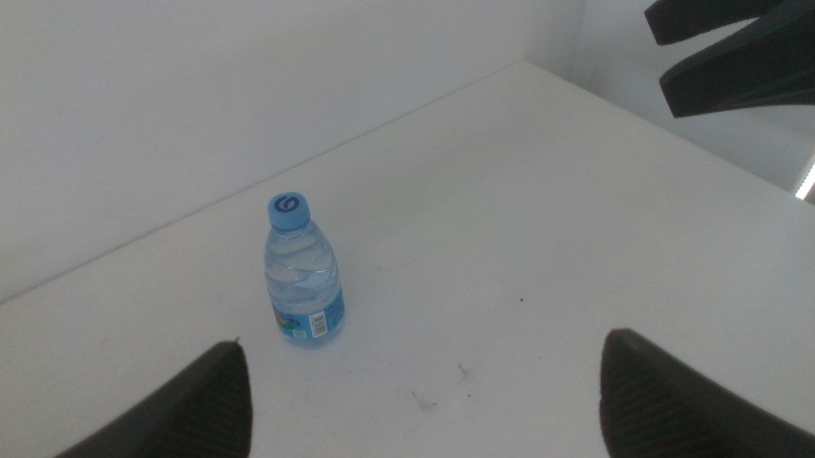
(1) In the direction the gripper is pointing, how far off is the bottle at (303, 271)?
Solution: approximately 0.334 m
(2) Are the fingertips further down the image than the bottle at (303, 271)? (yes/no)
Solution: yes
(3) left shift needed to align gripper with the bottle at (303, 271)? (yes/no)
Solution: yes
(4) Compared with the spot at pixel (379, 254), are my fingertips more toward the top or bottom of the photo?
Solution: bottom
